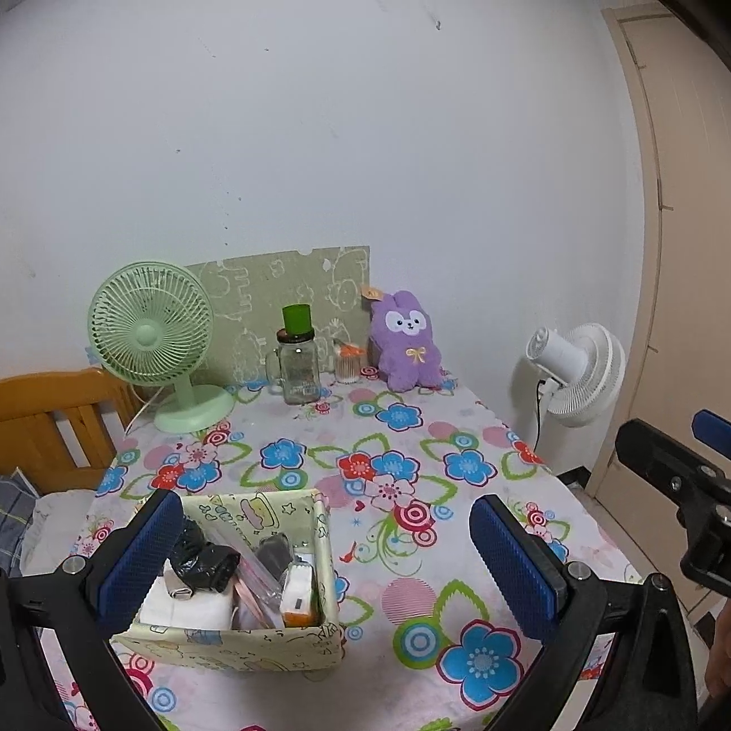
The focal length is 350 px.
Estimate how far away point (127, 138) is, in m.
0.49
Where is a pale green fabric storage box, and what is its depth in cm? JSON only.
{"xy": [230, 648], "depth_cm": 20.1}
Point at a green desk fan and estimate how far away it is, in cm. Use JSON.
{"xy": [152, 343], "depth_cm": 48.6}
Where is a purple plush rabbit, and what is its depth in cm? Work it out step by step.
Position in the image: (406, 339)
Edges: (378, 349), (432, 334)
Apparent size = sqrt((432 - 378)**2 + (349 - 334)**2) = 56 px
Actual size ~ 12.0 cm
Distance = focal length * actual size / apparent size = 350 * 12.0 / 56 = 75.0 cm
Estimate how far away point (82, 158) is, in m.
0.48
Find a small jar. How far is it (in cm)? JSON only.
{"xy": [348, 363], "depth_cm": 72.9}
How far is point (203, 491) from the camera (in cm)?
47.4
